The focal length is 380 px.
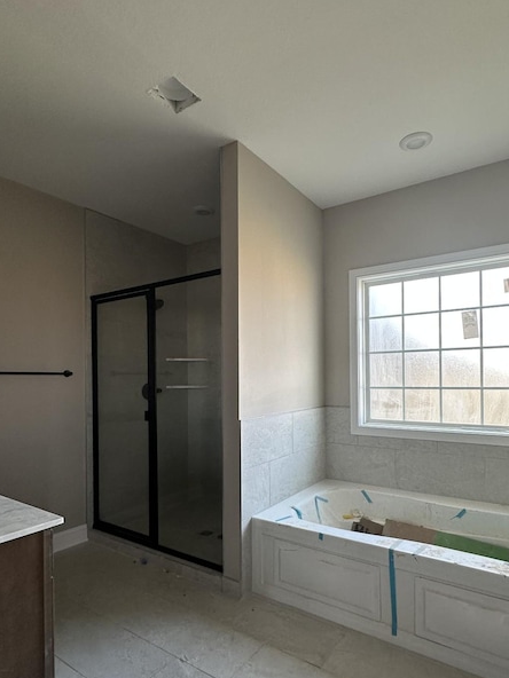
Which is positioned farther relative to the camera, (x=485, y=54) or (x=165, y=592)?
(x=165, y=592)

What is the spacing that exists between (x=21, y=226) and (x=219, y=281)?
4.50ft

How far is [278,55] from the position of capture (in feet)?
5.44

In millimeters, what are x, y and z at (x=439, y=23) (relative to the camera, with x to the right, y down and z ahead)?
(685, -1139, 1479)

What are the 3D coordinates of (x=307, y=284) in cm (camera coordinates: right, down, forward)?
(40, -37, 280)

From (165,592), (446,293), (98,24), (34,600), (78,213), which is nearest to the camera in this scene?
(34,600)

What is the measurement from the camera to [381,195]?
279cm

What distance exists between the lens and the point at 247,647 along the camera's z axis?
158 centimetres

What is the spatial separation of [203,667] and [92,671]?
0.45 meters

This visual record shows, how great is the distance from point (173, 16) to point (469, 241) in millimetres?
1959

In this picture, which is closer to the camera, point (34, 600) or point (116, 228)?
point (34, 600)

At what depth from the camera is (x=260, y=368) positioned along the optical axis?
224 centimetres

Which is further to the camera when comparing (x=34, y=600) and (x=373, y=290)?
(x=373, y=290)

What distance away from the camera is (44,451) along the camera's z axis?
268 cm

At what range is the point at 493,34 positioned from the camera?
1515 mm

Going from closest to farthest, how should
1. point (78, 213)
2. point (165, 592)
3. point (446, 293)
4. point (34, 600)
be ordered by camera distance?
point (34, 600) → point (165, 592) → point (446, 293) → point (78, 213)

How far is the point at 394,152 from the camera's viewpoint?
231 cm

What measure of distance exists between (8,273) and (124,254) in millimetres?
929

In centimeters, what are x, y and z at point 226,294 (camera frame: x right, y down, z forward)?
(-15, -23, 218)

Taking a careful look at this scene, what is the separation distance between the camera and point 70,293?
296 centimetres

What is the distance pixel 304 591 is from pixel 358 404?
1327 millimetres

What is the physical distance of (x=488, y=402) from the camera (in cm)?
232

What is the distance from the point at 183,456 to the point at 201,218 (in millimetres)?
1928
